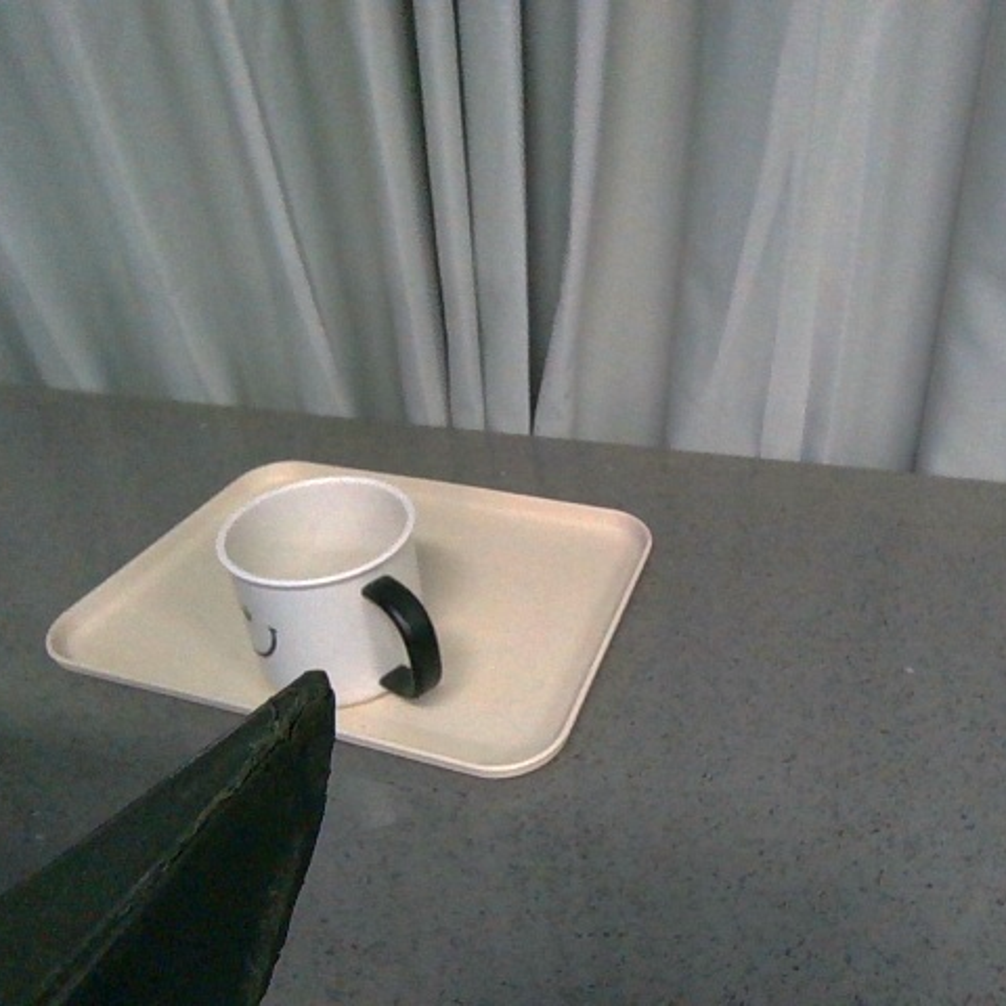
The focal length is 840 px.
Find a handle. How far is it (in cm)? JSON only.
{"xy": [409, 680], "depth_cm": 41.2}
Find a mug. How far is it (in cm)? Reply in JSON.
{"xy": [315, 554], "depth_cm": 45.8}
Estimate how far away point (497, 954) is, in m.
0.317
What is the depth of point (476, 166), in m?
0.549
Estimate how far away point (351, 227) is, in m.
0.628
